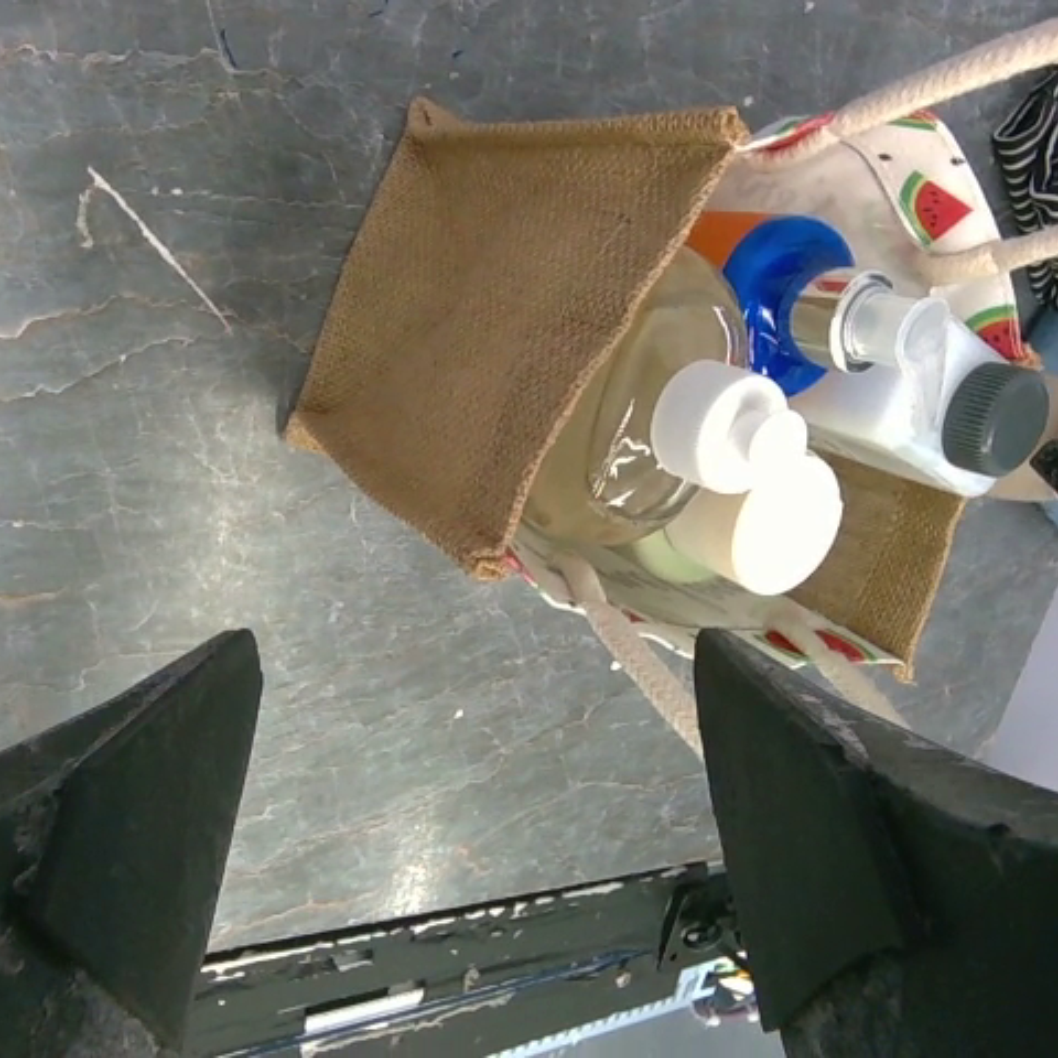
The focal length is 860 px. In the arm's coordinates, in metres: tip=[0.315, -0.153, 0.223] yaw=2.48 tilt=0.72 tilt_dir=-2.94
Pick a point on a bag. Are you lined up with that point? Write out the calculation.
Bag: at (512, 243)
Where the gripper would land if lowered straight down: (195, 409)
Offset right in the image ~ 0.082 m
Offset up in the image ~ 0.060 m
Image right, in the arm's axes = (cos(yaw), sin(yaw)) = (cos(2.48), sin(2.48)) = (-0.789, 0.614)
Image up, in the arm's axes = (-sin(yaw), cos(yaw)) = (-0.614, -0.789)
Move = offset right * image right + offset up * image up = 0.082 * (-0.789, 0.614) + 0.060 * (-0.614, -0.789) = (-0.102, 0.003) m
Goal = tip + move = (0.315, -0.153) + (-0.102, 0.003) = (0.213, -0.150) m
Length of the move = sqrt((-0.102)**2 + 0.003**2) = 0.102 m
Lined up (within 0.02 m)? 0.102 >= 0.02, so no
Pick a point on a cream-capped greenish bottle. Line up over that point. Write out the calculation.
Cream-capped greenish bottle: at (675, 419)
Where the gripper would land if lowered straight down: (195, 409)
Offset right in the image ~ 0.079 m
Offset up in the image ~ 0.021 m
Image right, in the arm's axes = (cos(yaw), sin(yaw)) = (cos(2.48), sin(2.48)) = (-0.789, 0.614)
Image up, in the arm's axes = (-sin(yaw), cos(yaw)) = (-0.614, -0.789)
Move = offset right * image right + offset up * image up = 0.079 * (-0.789, 0.614) + 0.021 * (-0.614, -0.789) = (-0.075, 0.032) m
Goal = tip + move = (0.315, -0.153) + (-0.075, 0.032) = (0.240, -0.121) m
Length of the move = sqrt((-0.075)**2 + 0.032**2) = 0.082 m
Lined up before moving (within 0.02 m)? 0.082 >= 0.02, so no
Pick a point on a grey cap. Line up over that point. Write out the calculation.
Grey cap: at (997, 413)
Where the gripper would land if lowered straight down: (195, 409)
Offset right in the image ~ 0.201 m
Offset up in the image ~ 0.011 m
Image right, in the arm's axes = (cos(yaw), sin(yaw)) = (cos(2.48), sin(2.48)) = (-0.789, 0.614)
Image up, in the arm's axes = (-sin(yaw), cos(yaw)) = (-0.614, -0.789)
Move = offset right * image right + offset up * image up = 0.201 * (-0.789, 0.614) + 0.011 * (-0.614, -0.789) = (-0.165, 0.115) m
Goal = tip + move = (0.315, -0.153) + (-0.165, 0.115) = (0.150, -0.038) m
Length of the move = sqrt((-0.165)**2 + 0.115**2) = 0.201 m
Lined up before moving (within 0.02 m)? 0.201 >= 0.02, so no
